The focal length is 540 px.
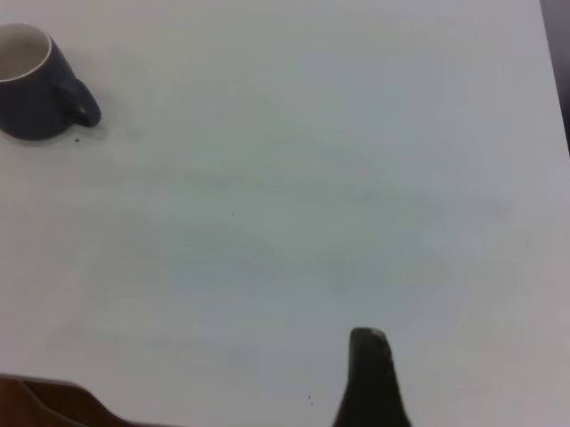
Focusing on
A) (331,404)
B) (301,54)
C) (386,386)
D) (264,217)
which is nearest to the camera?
(386,386)

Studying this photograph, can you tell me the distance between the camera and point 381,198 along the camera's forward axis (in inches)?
21.17

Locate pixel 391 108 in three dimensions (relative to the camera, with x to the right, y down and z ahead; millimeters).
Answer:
(121, -120, 592)

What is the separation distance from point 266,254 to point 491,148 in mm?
263

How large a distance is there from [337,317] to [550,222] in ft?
0.756

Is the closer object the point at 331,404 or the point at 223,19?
the point at 331,404

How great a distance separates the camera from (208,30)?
2.120 ft

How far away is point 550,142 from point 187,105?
0.387m

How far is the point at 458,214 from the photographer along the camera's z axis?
530 mm

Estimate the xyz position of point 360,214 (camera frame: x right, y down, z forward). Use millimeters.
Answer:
(78, -3, 529)

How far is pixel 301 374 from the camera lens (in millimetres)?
456

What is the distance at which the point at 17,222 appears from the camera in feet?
1.718

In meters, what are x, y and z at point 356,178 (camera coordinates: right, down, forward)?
(0.078, -0.040, 0.549)

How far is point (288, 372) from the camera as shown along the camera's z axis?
1.500 feet

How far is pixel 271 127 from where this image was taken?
579mm

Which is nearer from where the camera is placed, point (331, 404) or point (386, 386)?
point (386, 386)

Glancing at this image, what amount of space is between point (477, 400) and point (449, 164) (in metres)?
0.233

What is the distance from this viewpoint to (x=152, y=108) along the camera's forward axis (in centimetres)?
59.1

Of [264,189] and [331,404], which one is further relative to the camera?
[264,189]

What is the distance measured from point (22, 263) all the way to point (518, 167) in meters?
0.491

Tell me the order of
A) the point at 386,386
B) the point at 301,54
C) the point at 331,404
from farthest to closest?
the point at 301,54, the point at 331,404, the point at 386,386

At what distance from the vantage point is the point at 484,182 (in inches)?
21.55

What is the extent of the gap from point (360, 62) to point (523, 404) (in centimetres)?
39.0
